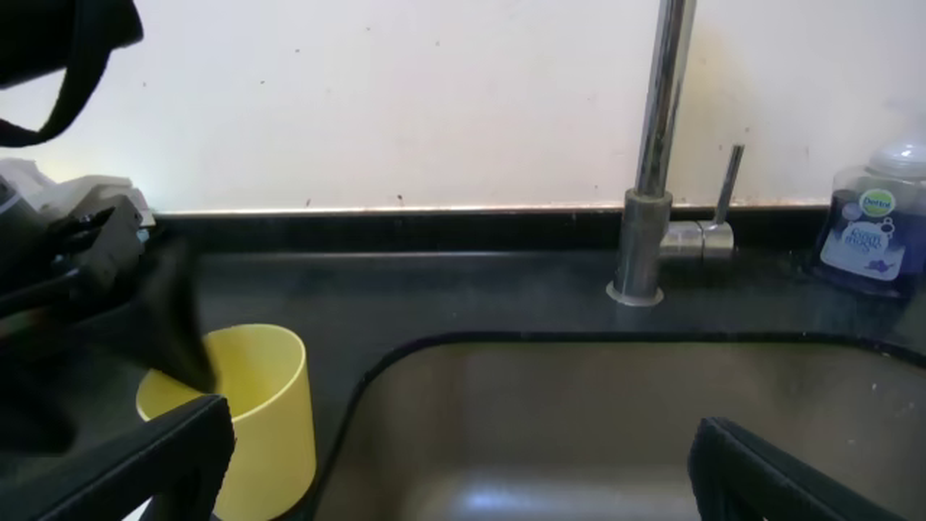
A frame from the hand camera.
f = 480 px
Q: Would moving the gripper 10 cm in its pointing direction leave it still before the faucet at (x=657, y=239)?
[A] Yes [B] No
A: A
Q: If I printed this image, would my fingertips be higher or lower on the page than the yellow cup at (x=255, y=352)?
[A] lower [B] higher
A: A
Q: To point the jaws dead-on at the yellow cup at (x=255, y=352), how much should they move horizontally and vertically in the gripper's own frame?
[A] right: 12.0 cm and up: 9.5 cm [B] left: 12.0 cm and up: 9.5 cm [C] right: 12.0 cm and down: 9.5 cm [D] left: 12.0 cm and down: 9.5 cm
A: D
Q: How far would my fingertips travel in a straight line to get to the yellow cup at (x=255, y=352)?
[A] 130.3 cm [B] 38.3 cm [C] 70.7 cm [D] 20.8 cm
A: D
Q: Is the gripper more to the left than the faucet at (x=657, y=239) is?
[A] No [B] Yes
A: B
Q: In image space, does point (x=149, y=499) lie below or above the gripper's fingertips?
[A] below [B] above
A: A
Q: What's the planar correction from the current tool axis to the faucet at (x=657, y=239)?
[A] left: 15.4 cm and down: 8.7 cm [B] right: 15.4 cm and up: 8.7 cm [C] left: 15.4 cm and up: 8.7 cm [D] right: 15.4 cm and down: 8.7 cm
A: D
